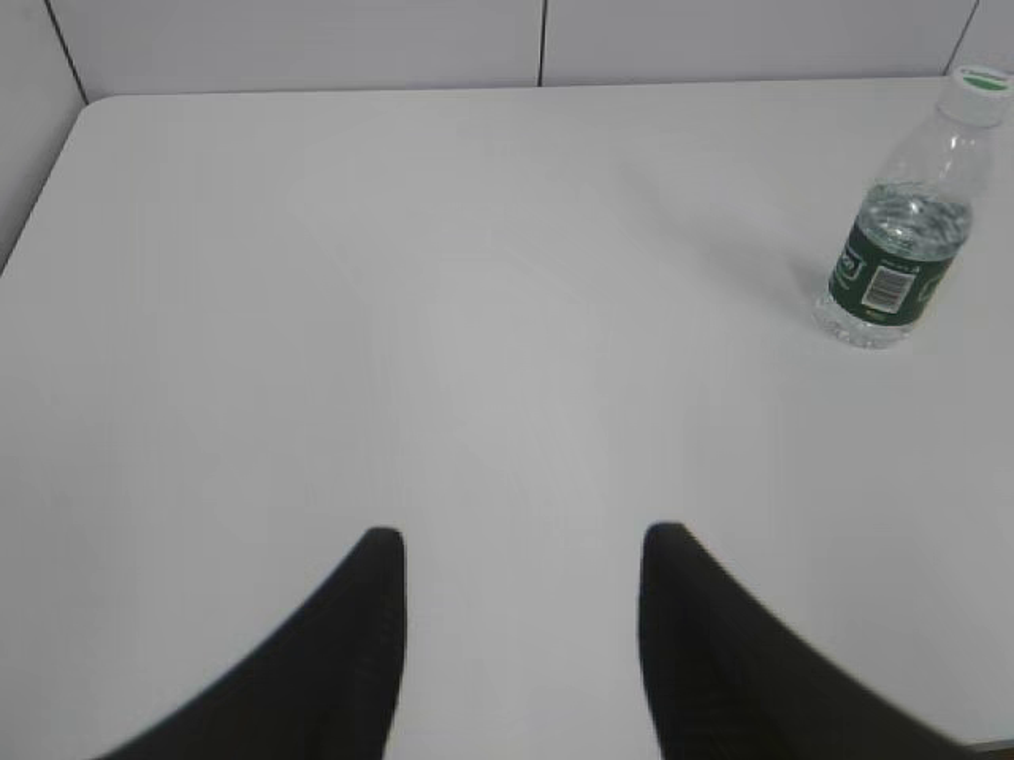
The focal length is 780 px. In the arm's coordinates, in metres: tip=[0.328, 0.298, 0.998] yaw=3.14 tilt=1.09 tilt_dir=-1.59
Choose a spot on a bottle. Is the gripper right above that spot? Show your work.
Bottle: at (899, 252)
Going straight down, the gripper lands: below the picture
Error right in the picture ≈ 0.231 m
Error up in the picture ≈ 0.299 m
Picture right, in the arm's axes = (cos(yaw), sin(yaw)) = (cos(3.14), sin(3.14)) = (-1.000, 0.002)
Picture up, in the arm's axes = (-sin(yaw), cos(yaw)) = (-0.002, -1.000)
Move = error right * picture right + error up * picture up = 0.231 * (-1.000, 0.002) + 0.299 * (-0.002, -1.000) = (-0.232, -0.299) m
Goal = tip + move = (0.328, 0.298) + (-0.232, -0.299) = (0.096, -0.001) m
Length of the move = sqrt((-0.232)^2 + (-0.299)^2) = 0.378 m
Lined up (within 0.02 m)? 0.378 >= 0.02, so no
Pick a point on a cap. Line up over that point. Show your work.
Cap: at (981, 81)
Going straight down, the gripper lands: below the picture
Error right in the picture ≈ 0.252 m
Error up in the picture ≈ 0.337 m
Picture right, in the arm's axes = (cos(yaw), sin(yaw)) = (cos(3.14), sin(3.14)) = (-1.000, 0.002)
Picture up, in the arm's axes = (-sin(yaw), cos(yaw)) = (-0.002, -1.000)
Move = error right * picture right + error up * picture up = 0.252 * (-1.000, 0.002) + 0.337 * (-0.002, -1.000) = (-0.253, -0.336) m
Goal = tip + move = (0.328, 0.298) + (-0.253, -0.336) = (0.075, -0.038) m
Length of the move = sqrt((-0.253)^2 + (-0.336)^2) = 0.421 m
Lined up before the move (within 0.02 m)? 0.421 >= 0.02, so no
